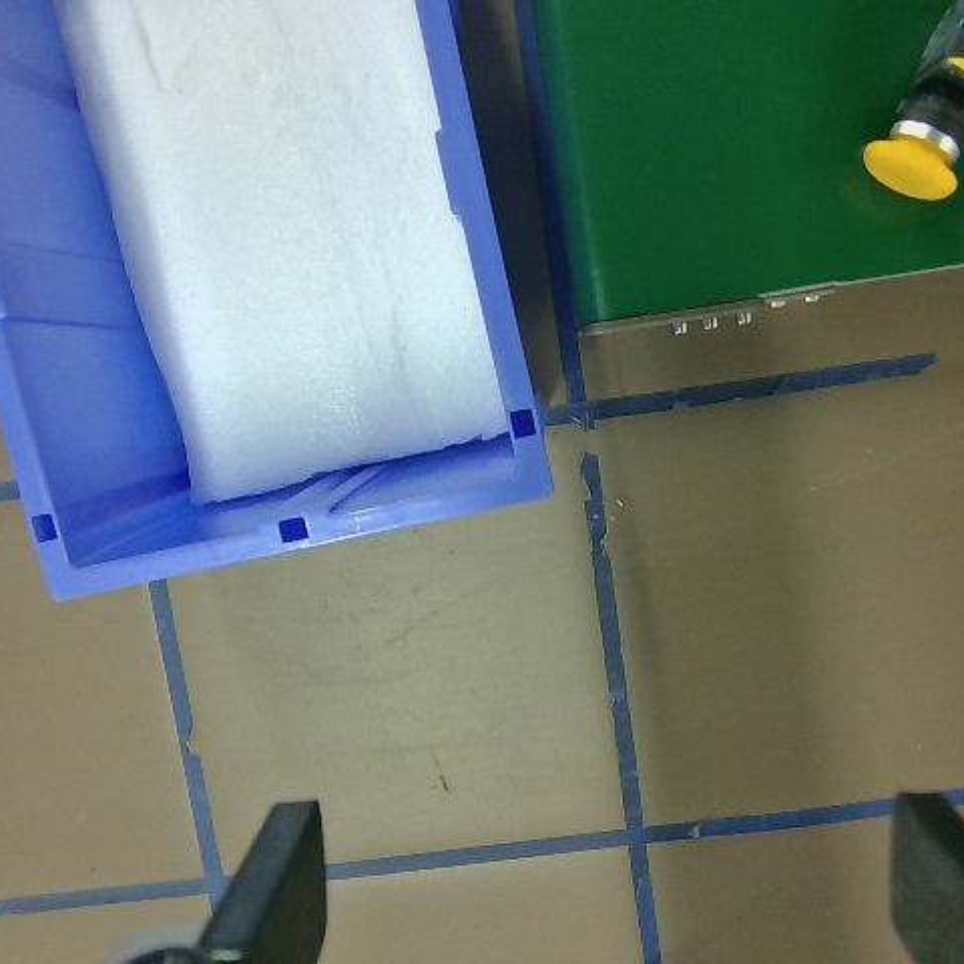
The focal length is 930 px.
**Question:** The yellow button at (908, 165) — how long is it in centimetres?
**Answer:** Looks like 3.9 centimetres.

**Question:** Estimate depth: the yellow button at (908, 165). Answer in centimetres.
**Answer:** About 37.6 centimetres from the camera.

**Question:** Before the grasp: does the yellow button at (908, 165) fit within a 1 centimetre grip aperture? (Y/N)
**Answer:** N

